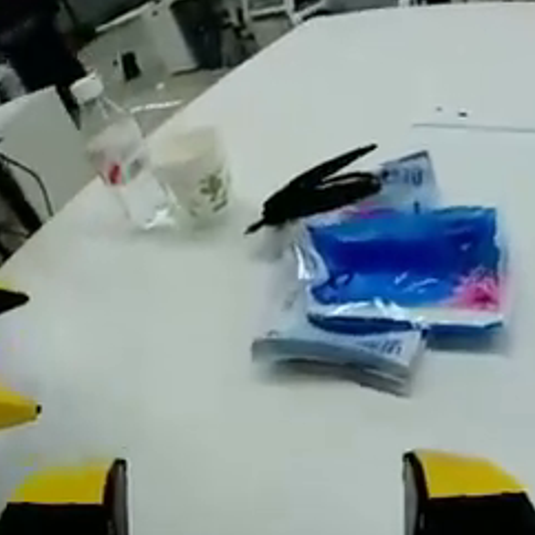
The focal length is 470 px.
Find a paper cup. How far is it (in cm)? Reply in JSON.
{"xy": [189, 160], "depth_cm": 41.7}
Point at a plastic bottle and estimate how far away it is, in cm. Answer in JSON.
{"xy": [113, 138], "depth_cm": 44.0}
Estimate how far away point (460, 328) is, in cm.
25.8
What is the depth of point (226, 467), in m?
0.26
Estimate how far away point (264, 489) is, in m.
0.24
